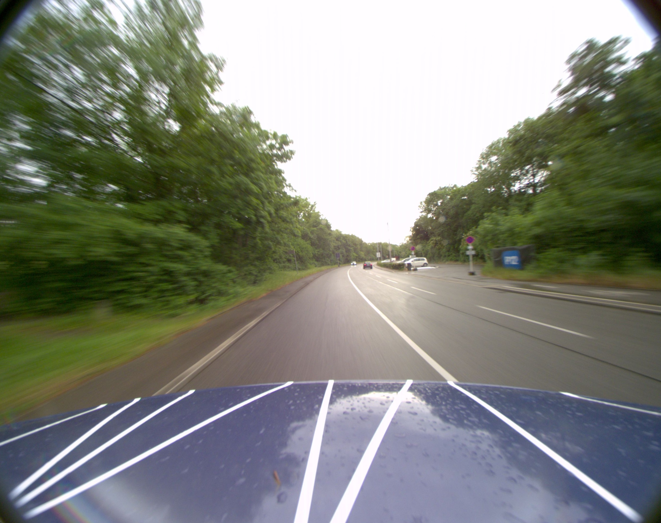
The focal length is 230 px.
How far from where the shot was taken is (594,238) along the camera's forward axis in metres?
11.4

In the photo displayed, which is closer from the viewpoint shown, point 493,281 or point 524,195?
point 493,281

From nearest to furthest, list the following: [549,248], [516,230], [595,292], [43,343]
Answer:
[43,343]
[595,292]
[549,248]
[516,230]

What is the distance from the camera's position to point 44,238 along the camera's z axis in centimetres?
674

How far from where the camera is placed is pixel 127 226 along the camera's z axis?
21.8ft

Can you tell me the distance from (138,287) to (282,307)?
4.49 m

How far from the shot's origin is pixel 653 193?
339 inches

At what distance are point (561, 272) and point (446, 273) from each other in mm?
11355

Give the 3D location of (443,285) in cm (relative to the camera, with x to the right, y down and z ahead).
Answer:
(720, 136, 1500)

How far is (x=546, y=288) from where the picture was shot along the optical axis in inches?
429

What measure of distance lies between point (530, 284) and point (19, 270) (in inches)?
788

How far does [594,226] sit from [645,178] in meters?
2.11

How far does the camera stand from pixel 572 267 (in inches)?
445

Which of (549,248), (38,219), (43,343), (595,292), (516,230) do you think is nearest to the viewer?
(43,343)

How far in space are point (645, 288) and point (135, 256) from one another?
17.1m

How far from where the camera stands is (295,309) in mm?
8444

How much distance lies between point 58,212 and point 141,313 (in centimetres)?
406

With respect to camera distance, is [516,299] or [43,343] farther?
[516,299]

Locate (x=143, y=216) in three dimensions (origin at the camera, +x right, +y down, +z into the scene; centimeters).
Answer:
(-626, -158, 771)

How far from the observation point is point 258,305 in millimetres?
9339

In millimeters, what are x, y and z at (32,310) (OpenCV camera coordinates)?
(-8407, 1286, 6516)

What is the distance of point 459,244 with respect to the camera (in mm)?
47115

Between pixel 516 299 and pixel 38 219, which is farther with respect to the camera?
pixel 516 299
